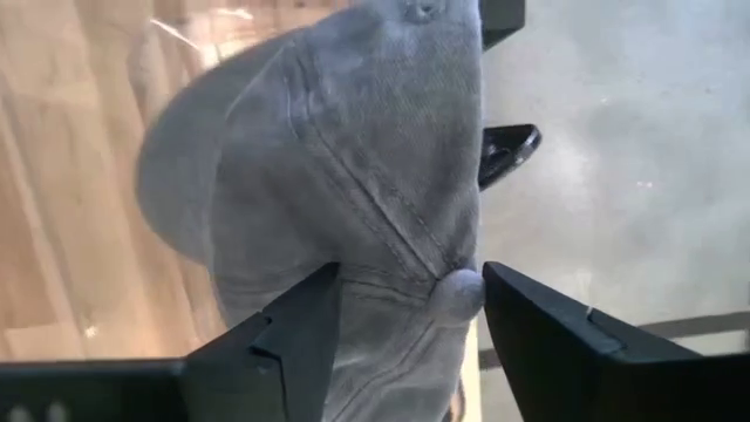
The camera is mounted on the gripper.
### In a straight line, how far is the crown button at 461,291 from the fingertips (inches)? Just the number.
0.6

